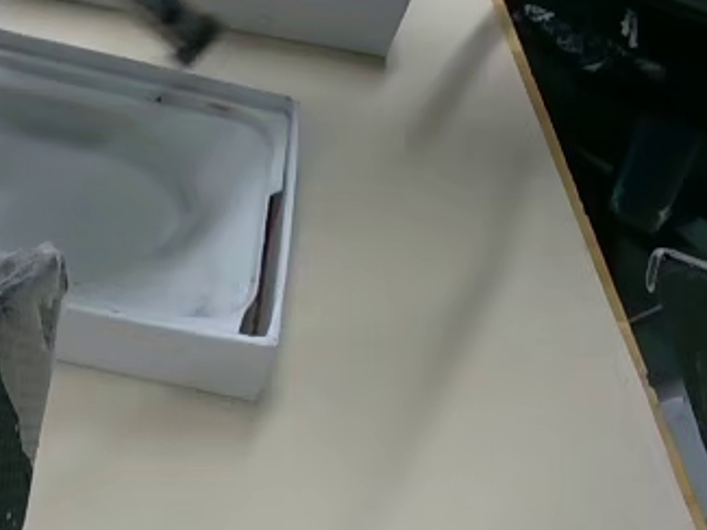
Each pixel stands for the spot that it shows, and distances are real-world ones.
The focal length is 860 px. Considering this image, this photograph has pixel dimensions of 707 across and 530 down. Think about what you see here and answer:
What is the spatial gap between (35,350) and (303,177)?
18.5cm

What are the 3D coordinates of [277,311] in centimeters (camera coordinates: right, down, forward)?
(-1.9, 1.1, 21.4)

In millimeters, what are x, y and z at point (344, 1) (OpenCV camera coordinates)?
(-3, -100, 321)

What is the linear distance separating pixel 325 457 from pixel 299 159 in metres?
0.105

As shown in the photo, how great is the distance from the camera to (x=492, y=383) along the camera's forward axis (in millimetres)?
240

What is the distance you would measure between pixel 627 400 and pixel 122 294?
5.63 inches

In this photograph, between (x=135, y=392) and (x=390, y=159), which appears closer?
(x=135, y=392)

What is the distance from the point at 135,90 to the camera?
0.864 feet

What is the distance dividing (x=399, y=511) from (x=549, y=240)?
12.1 cm

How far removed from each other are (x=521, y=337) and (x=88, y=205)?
0.422ft

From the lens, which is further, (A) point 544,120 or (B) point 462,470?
(A) point 544,120

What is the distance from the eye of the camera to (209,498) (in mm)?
191

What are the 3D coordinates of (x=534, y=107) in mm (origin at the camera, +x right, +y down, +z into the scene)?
(71, -63, 346)

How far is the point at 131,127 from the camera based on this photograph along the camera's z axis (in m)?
0.255

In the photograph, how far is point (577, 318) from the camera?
269 millimetres

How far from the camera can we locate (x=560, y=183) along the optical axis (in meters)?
0.316

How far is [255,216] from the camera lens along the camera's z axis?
0.812ft

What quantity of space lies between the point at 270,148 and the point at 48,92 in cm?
7.0

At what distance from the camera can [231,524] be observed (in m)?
0.188

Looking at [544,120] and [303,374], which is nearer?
[303,374]

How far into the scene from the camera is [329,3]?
0.320 m
